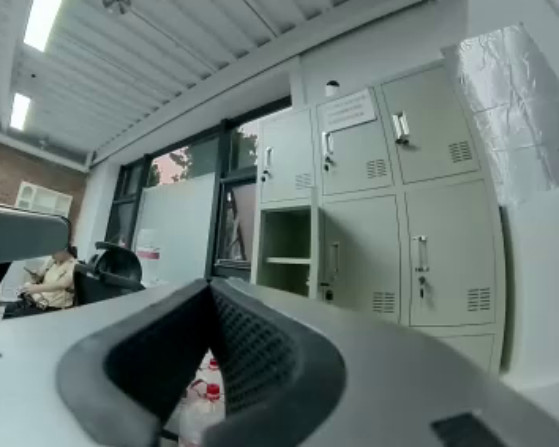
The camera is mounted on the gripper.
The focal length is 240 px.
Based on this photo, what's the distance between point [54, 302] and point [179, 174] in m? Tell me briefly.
approx 1.95 m
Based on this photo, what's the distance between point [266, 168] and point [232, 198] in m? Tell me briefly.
approx 1.19 m
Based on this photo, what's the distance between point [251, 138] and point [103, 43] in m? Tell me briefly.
approx 1.73 m
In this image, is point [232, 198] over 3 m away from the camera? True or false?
False
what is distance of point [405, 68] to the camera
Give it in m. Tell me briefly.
1.23 m, roughly.
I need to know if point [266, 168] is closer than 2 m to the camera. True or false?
True
